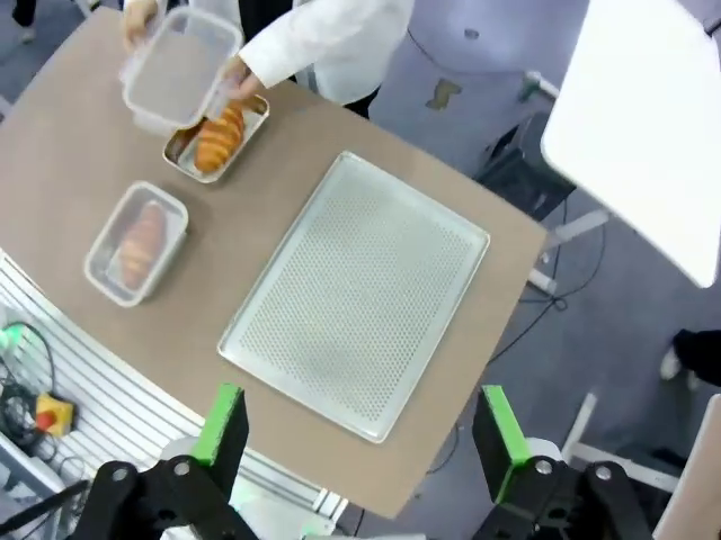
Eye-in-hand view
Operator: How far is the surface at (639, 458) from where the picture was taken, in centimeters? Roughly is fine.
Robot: It's 151 cm away.
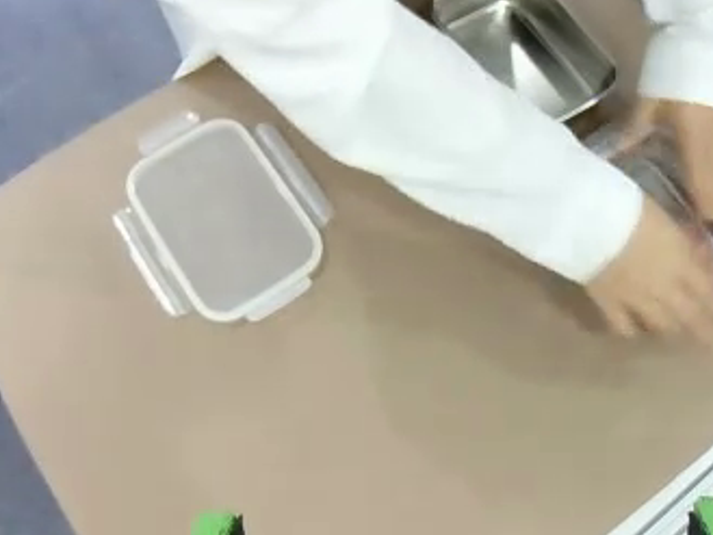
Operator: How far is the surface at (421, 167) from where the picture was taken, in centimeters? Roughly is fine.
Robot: It's 55 cm away.
